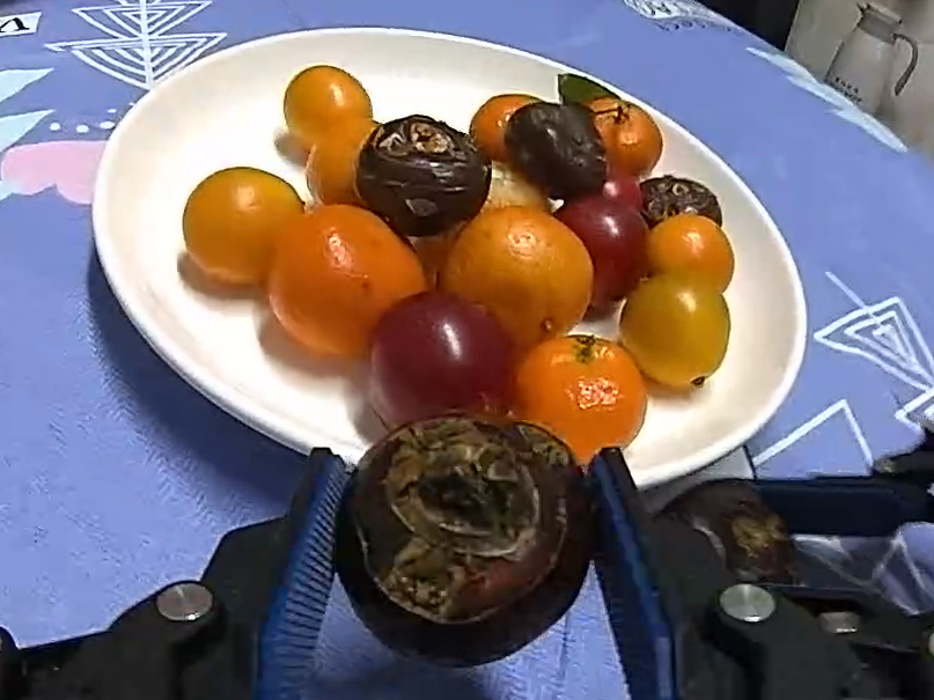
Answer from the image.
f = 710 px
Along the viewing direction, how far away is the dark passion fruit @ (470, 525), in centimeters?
10.4 centimeters
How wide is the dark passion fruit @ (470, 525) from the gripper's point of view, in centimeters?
3.9 centimeters
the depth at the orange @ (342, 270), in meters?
0.187 meters
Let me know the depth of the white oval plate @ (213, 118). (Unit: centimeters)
27.0 centimeters
